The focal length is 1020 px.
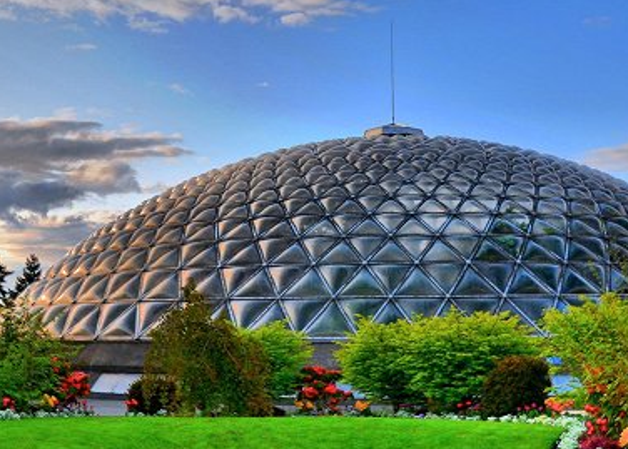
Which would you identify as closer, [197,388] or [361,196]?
[197,388]

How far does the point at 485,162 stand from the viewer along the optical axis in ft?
160

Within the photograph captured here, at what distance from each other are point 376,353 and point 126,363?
12757 millimetres

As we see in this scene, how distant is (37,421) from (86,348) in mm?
18049

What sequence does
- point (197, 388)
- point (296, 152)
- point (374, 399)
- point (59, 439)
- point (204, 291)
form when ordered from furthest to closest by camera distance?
point (296, 152) → point (204, 291) → point (374, 399) → point (197, 388) → point (59, 439)

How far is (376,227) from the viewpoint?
4137cm

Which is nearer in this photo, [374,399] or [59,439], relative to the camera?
[59,439]

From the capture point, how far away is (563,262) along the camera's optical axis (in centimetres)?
3983

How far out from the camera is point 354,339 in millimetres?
29124

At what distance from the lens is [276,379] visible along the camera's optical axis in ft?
96.7

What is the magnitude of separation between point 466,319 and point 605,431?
1054cm

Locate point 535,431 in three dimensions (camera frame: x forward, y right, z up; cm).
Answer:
(2020, 433, -404)

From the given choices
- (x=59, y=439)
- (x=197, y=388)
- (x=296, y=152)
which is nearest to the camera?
(x=59, y=439)

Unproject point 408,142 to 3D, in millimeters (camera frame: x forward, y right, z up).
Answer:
(52306, 4870, 4222)

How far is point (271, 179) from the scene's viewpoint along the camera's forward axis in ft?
157

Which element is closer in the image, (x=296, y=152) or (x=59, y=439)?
(x=59, y=439)

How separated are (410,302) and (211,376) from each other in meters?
14.9

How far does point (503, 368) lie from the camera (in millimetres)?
24878

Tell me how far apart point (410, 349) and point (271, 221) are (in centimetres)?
1644

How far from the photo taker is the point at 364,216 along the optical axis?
42.2 metres

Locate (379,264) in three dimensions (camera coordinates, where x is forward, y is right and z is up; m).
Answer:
(39.30, 2.54, -1.53)

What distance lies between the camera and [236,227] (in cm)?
4306

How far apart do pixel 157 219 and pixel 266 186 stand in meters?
5.21
